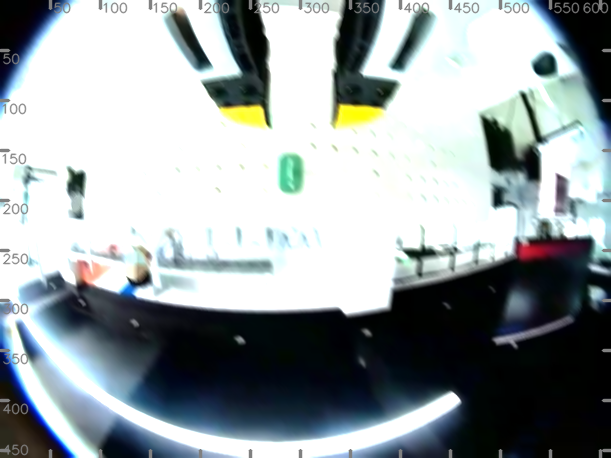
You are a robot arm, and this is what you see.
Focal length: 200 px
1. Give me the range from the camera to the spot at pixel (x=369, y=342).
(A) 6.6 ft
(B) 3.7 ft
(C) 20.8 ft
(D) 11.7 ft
A
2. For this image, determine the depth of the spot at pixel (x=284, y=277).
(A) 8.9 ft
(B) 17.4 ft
A
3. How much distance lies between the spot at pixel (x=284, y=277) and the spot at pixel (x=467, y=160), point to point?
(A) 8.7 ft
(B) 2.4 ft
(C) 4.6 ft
A
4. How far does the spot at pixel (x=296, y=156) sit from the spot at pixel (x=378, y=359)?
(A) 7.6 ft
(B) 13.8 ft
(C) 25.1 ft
A
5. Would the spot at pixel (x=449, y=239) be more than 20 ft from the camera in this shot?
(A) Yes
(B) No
B
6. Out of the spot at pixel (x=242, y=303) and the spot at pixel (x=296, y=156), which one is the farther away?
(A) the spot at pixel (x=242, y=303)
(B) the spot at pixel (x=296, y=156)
A
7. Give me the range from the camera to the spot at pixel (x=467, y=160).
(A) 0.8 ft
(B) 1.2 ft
A
